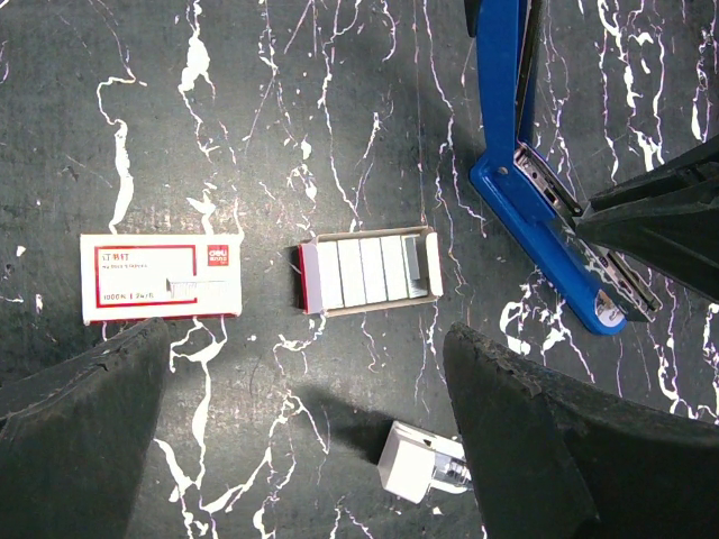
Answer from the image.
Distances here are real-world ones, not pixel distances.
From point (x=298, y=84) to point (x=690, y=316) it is 0.33 meters.
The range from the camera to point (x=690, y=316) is 0.38 meters.
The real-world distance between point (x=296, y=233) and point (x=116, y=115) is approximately 0.10 meters.
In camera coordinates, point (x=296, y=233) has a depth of 0.25 meters.
